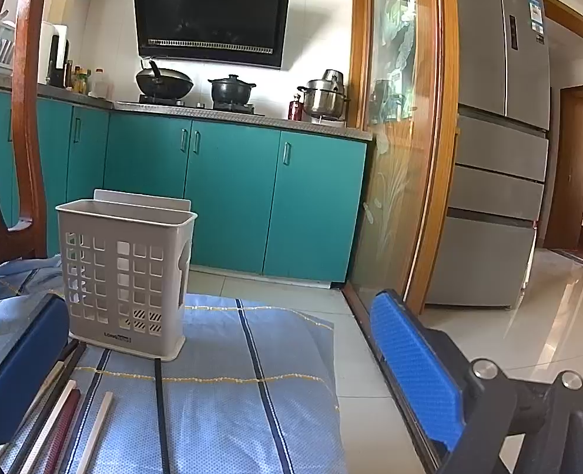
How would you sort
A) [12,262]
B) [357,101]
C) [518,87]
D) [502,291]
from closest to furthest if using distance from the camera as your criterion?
1. [12,262]
2. [518,87]
3. [502,291]
4. [357,101]

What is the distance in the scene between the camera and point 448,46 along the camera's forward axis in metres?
1.126

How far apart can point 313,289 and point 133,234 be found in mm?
1522

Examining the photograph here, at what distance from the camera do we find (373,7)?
5.543 feet

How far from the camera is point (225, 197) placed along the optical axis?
1655mm

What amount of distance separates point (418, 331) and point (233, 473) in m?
0.209

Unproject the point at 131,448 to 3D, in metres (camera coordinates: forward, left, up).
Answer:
(0.224, 0.112, -0.167)

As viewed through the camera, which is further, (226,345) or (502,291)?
(502,291)

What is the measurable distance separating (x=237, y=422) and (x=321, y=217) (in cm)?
146.4

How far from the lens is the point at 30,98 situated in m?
0.384

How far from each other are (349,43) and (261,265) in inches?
56.55

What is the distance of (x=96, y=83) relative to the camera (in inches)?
73.00

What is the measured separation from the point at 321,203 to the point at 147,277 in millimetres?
1407

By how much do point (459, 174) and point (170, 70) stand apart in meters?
1.509

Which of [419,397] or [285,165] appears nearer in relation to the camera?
[419,397]

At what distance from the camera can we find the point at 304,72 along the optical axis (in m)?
2.012

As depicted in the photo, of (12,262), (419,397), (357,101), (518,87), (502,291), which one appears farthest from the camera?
(357,101)

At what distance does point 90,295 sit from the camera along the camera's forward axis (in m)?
0.334

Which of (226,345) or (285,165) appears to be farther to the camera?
(285,165)

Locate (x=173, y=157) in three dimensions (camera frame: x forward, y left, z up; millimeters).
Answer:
(1586, 544, 366)

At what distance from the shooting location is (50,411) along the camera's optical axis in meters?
0.229

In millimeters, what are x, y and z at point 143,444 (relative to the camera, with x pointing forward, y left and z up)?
(232, 105, -166)

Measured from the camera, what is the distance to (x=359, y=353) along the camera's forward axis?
126.0cm
